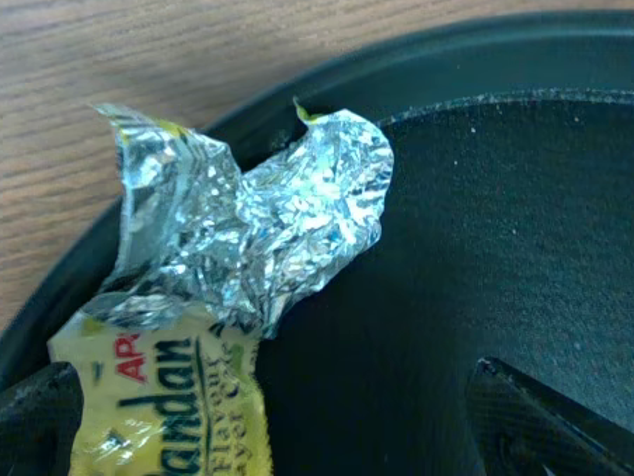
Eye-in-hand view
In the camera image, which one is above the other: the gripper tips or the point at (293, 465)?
In the camera image, the gripper tips are above the point at (293, 465).

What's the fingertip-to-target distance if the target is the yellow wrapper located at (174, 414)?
That's about 2.2 cm.

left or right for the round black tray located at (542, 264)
Pretty sure it's right.

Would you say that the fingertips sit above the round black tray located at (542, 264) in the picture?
No.

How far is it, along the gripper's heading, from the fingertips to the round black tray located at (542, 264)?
About 4.4 cm, forward only.

